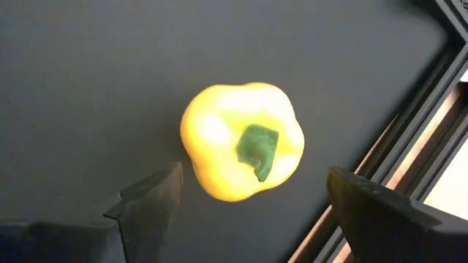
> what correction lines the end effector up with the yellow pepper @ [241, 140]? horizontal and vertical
0.7 centimeters left, then 0.5 centimeters up
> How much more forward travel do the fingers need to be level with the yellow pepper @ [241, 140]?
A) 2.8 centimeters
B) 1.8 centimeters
A) 2.8 centimeters
